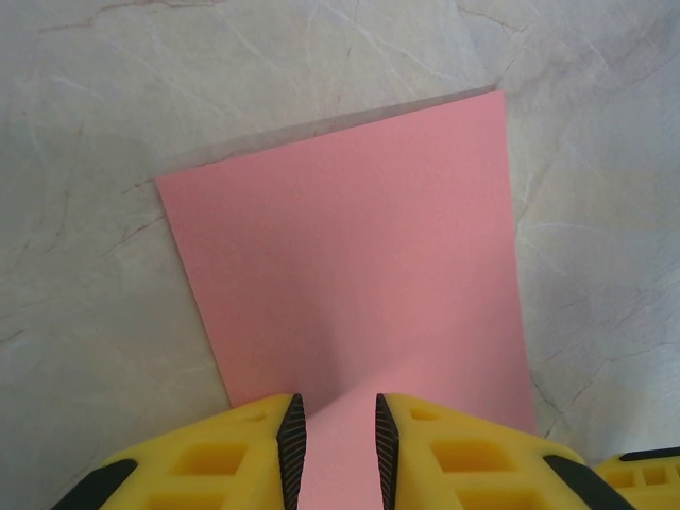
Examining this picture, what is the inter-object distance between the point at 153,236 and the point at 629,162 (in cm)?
17.8

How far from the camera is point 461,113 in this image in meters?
0.110

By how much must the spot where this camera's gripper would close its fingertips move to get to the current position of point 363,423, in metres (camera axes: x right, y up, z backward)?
(0.007, -0.007, -0.013)

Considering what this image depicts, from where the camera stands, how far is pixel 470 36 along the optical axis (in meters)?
0.108

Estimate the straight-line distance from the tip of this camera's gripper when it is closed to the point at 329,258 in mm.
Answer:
35

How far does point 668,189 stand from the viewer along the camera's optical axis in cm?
18.8

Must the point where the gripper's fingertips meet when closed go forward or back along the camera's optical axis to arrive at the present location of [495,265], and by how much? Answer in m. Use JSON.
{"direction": "forward", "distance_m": 0.033}

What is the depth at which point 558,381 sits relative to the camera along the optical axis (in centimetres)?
15.6

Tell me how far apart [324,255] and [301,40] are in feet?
0.145

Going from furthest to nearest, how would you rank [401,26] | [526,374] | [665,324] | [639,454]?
[665,324]
[639,454]
[526,374]
[401,26]

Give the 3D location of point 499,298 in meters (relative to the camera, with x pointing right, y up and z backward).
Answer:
(0.052, -0.013, -0.129)

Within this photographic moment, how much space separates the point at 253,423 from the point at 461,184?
0.080 m

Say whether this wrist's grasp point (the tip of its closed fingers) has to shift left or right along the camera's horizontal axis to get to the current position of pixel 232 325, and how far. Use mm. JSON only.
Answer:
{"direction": "left", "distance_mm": 21}

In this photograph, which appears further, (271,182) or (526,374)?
(526,374)

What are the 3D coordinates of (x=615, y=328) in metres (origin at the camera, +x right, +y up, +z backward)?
(0.121, -0.031, -0.177)

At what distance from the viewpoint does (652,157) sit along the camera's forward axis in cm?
17.5

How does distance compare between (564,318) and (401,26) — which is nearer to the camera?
(401,26)

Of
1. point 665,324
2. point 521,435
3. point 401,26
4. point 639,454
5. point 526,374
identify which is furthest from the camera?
point 665,324

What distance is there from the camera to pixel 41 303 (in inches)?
2.57

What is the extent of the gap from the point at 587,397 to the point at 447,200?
119mm

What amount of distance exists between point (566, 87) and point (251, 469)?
14.3 cm

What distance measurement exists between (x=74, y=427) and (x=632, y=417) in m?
0.233

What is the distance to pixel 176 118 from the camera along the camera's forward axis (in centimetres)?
7.2

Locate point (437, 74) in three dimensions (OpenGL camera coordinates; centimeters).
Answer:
(2.6, 4.5, -10.4)

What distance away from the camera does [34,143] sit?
0.062 meters

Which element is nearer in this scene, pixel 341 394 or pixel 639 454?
pixel 341 394

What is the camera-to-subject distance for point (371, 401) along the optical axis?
10.6 cm
